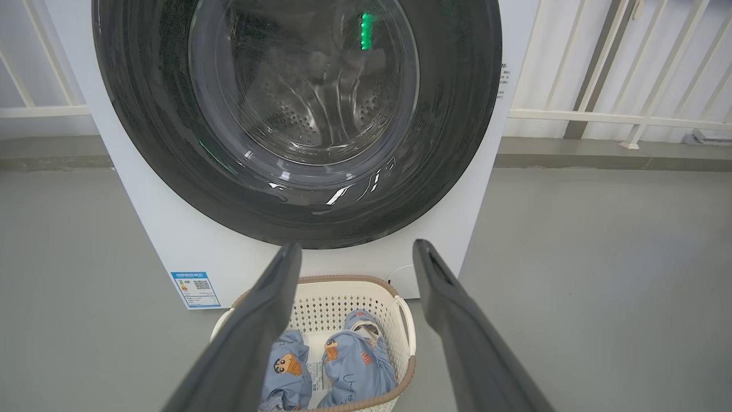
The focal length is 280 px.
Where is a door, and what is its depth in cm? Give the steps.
Pixel: (457, 115)
Opposite edges: (122, 124), (487, 124)
Size in the image = 487 - 122 = 365 px
Physical size ≈ 45.8 cm
Distance = focal length * physical size / size in the image = 280 * 45.8 / 365 = 35.1 cm
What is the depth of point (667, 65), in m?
1.140
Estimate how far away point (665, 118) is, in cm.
127.0
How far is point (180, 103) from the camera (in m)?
0.359
